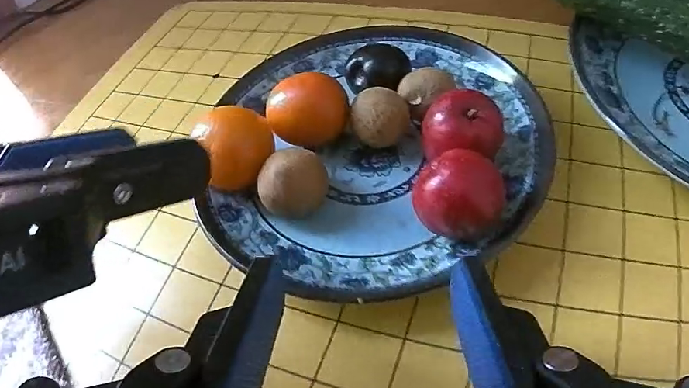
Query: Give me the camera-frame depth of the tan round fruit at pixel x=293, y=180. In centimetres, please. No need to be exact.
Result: In camera coordinates, the tan round fruit at pixel x=293, y=180 has a depth of 17 centimetres.
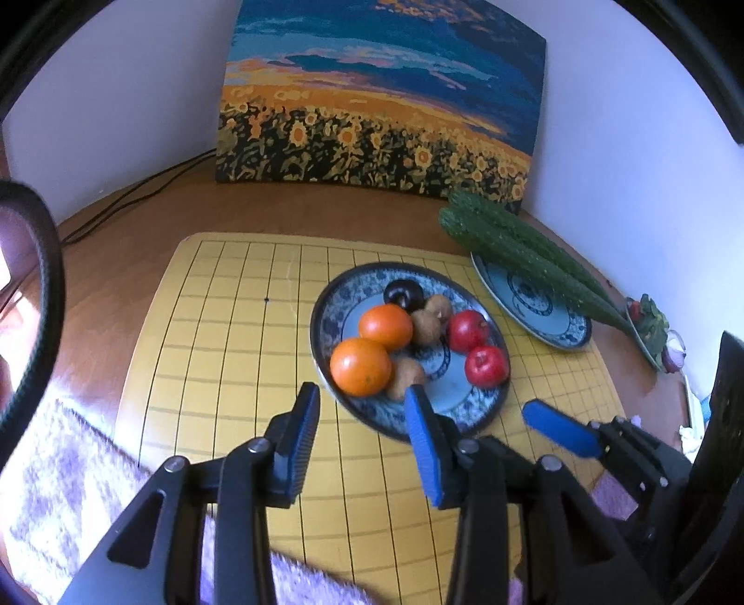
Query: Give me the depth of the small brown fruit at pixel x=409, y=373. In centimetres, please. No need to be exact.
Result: In camera coordinates, the small brown fruit at pixel x=409, y=373 has a depth of 16 centimetres.
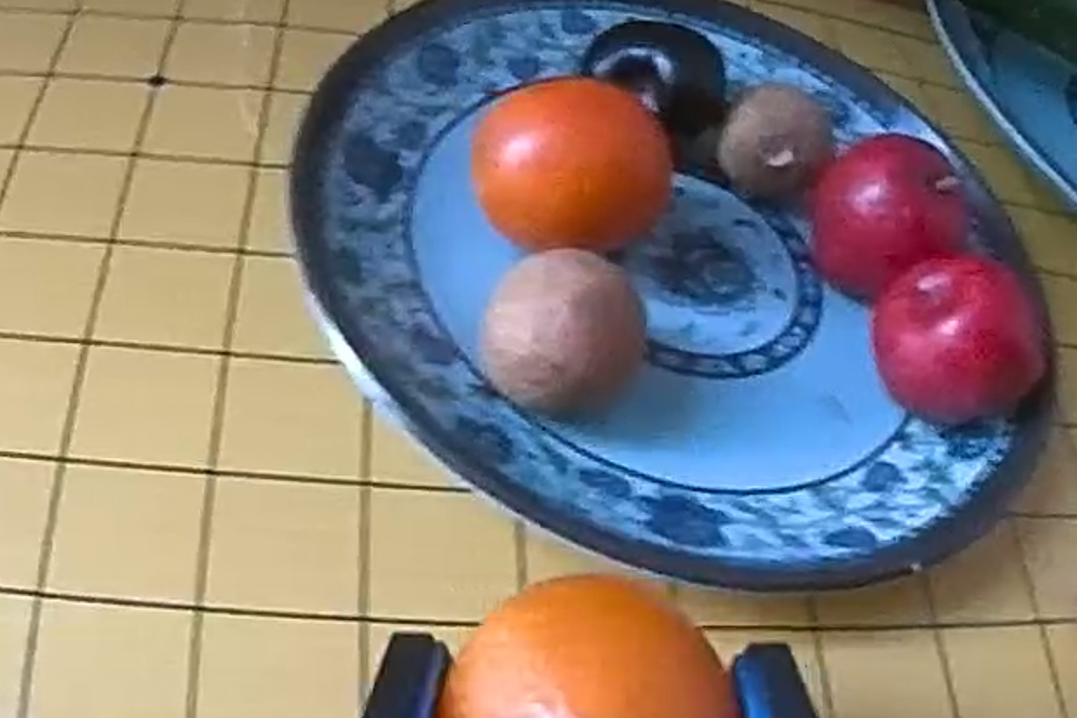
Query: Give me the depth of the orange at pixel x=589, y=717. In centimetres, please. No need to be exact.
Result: In camera coordinates, the orange at pixel x=589, y=717 has a depth of 10 centimetres.
